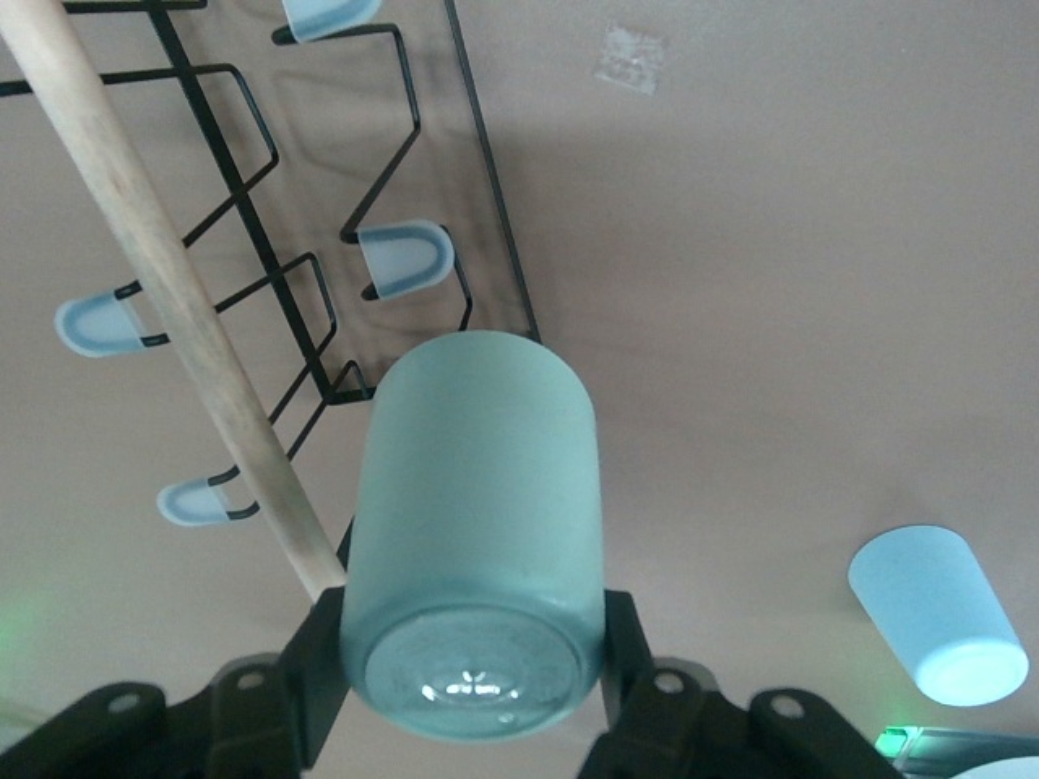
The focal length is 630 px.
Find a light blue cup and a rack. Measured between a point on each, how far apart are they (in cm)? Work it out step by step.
Light blue cup: at (940, 614), depth: about 35.0 cm
Rack: at (280, 273), depth: about 32.8 cm
Offset in the image plane: about 40.8 cm
Depth offset = 35.0 - 32.8 = 2.2 cm
Straight-line distance = sqrt(offset in the image plane^2 + depth offset^2) = sqrt(40.8^2 + 2.2^2) = 40.9 cm
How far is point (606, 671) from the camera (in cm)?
13.3
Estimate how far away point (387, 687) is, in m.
0.135
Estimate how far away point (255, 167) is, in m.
0.312
